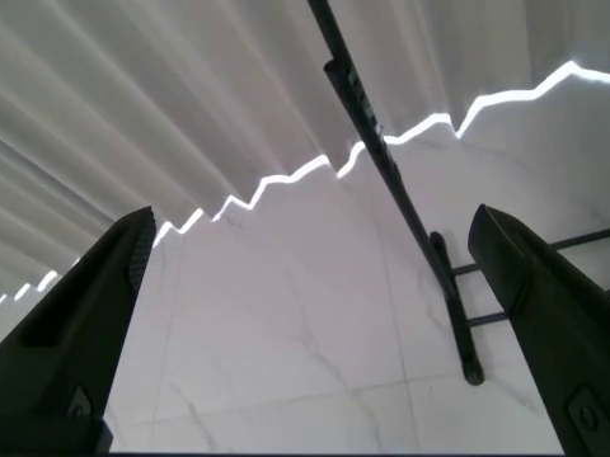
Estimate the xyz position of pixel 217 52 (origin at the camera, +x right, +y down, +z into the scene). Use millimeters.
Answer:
(-244, -490, 1139)

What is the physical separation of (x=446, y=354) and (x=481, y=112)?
0.797 m

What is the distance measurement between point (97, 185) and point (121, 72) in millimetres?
526

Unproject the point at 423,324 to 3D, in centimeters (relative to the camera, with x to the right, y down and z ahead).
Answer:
(30.2, 24.8, 108.0)

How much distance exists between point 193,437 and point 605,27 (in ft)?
5.371

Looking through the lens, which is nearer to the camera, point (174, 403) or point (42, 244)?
point (174, 403)

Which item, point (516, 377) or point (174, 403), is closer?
point (516, 377)

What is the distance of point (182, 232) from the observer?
5.645 feet

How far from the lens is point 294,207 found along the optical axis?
150.9cm

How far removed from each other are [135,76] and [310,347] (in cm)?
92.9

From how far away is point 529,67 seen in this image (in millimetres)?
1274

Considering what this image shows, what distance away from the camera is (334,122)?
1388 mm

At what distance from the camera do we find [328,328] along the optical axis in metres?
1.196

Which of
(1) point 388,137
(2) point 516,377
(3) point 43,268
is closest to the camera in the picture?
(2) point 516,377

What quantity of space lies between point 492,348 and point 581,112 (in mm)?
733

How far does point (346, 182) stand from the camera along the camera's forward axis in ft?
4.808

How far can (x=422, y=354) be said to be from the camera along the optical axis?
104.4cm

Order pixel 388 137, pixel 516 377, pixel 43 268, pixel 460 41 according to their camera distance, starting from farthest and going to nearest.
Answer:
pixel 43 268
pixel 388 137
pixel 460 41
pixel 516 377

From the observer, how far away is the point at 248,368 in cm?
124.7

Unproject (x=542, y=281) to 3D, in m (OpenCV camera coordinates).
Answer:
(0.095, 0.021, 0.172)

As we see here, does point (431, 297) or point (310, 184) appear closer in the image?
point (431, 297)

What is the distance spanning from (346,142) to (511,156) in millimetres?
513

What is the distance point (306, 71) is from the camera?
1230 millimetres
